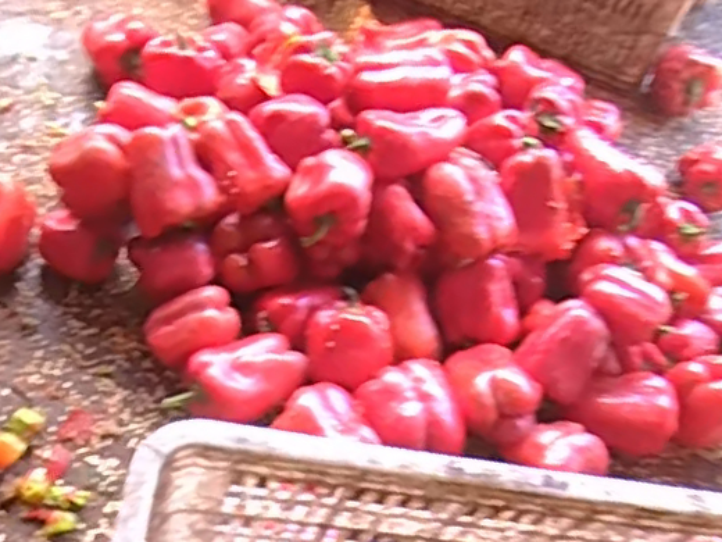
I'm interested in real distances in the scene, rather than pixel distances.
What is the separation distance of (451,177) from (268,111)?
8.31 inches

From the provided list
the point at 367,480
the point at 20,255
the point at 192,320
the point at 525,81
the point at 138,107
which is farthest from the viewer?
the point at 525,81

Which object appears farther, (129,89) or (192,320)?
(129,89)

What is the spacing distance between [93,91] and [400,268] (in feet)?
1.693

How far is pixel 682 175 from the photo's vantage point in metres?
1.144

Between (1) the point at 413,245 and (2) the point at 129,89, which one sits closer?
(1) the point at 413,245

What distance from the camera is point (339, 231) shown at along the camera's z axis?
0.810 metres

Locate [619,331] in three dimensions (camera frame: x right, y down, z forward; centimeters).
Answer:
(27.3, 6.4, 84.4)

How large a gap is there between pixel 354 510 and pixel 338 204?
0.343 m

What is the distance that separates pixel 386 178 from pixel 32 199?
40.6 cm

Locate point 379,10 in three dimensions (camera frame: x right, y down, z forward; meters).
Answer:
(0.032, -0.448, 1.357)

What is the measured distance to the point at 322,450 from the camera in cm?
48.5

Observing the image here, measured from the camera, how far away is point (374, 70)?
0.940 metres

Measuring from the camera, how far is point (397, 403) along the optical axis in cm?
73.9

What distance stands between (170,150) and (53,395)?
0.891 ft

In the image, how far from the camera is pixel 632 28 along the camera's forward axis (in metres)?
1.208

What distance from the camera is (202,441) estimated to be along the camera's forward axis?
1.532 ft

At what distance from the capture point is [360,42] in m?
1.015

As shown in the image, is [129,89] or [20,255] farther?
[129,89]

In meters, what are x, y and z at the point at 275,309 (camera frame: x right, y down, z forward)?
(-0.088, 0.040, 0.812)

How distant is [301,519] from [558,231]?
472mm

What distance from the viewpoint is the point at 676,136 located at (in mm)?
1237

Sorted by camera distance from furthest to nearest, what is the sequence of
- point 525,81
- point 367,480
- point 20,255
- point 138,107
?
point 525,81 > point 138,107 > point 20,255 > point 367,480
